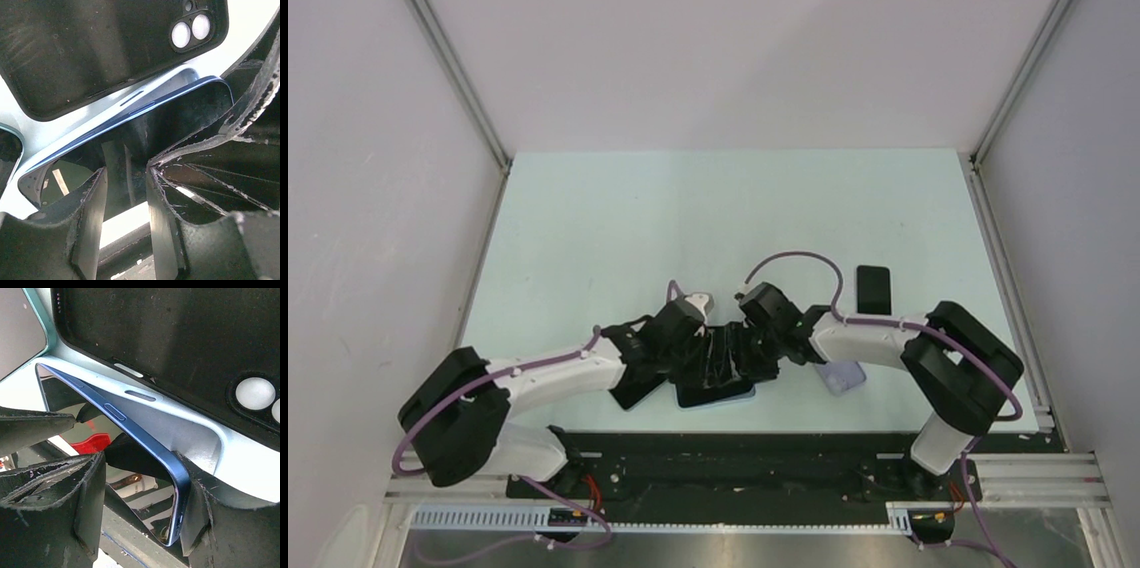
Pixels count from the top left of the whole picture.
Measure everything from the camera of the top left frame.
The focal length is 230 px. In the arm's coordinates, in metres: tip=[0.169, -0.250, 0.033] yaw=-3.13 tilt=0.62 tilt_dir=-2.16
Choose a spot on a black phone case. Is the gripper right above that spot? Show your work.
Black phone case: pixel (84, 52)
Spot straight below the gripper: (118, 161)
Gap right in the picture ≈ -0.016 m
Gap up in the picture ≈ 0.071 m
Picture right, in the arm's axes = (cos(yaw), sin(yaw)) = (cos(-3.13), sin(-3.13)) = (-1.000, -0.012)
Picture up, in the arm's axes = (-sin(yaw), cos(yaw)) = (0.012, -1.000)
Move = gap right × picture right + gap up × picture up = -0.016 × (-1.000, -0.012) + 0.071 × (0.012, -1.000) = (0.017, -0.071) m
Goal = tip + move = (0.169, -0.250) + (0.017, -0.071) = (0.186, -0.321) m
Length of the move = √(0.017² + (-0.071)²) = 0.073 m
Lined up (within 0.02 m)? 0.073 ≥ 0.02, so no
